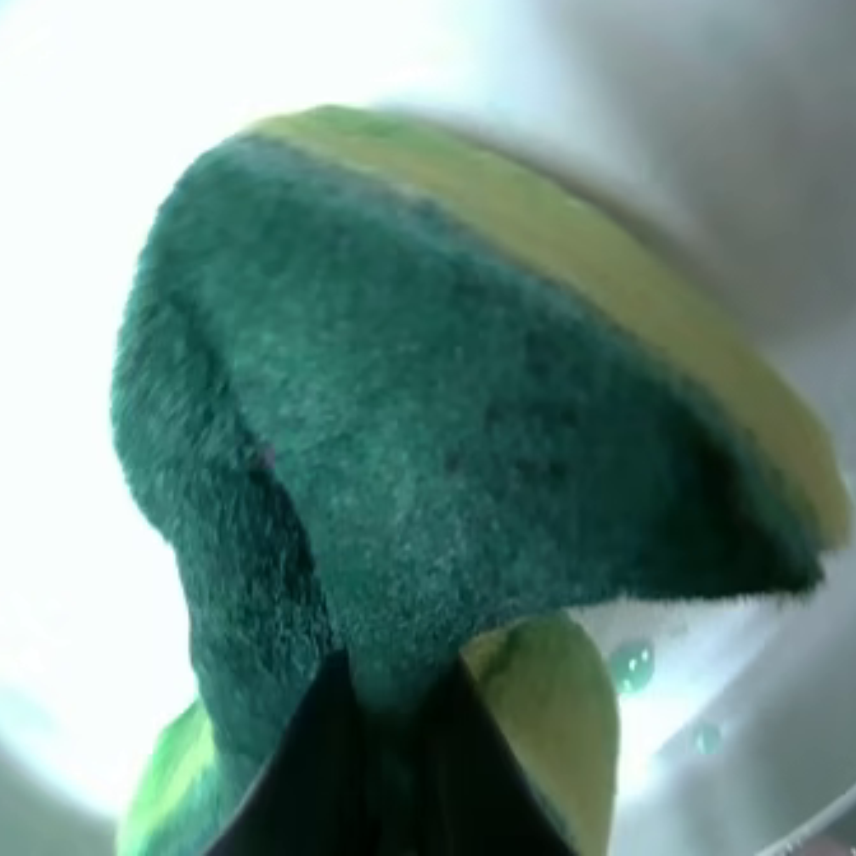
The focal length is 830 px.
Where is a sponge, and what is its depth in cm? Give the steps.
Pixel: (462, 436)
Edge pixels: (257, 128), (473, 637)
Size in pixels = √((473 - 257)² + (637 - 128)²) = 553 px
Physical size ≈ 6.6 cm
Depth = focal length × physical size / size in pixels = 830 × 6.6 / 553 = 9.9 cm
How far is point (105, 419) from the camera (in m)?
0.117
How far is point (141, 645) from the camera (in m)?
0.133
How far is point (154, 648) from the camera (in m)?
0.133
